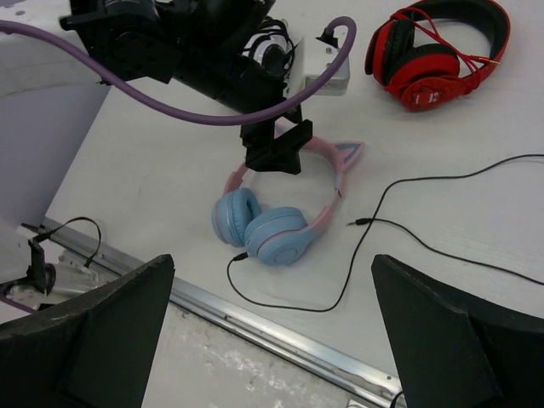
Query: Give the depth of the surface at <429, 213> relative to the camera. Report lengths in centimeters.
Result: Maybe 41.9 centimeters.
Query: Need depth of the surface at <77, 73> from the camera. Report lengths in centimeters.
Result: The camera is 27.6 centimeters from the surface at <77, 73>.
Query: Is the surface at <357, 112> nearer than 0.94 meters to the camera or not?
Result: yes
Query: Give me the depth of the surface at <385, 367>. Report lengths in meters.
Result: That's 0.383 meters.
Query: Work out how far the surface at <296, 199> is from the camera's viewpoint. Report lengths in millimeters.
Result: I'd say 506 millimeters.
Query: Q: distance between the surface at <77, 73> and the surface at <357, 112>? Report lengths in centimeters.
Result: Looks like 37.7 centimeters.
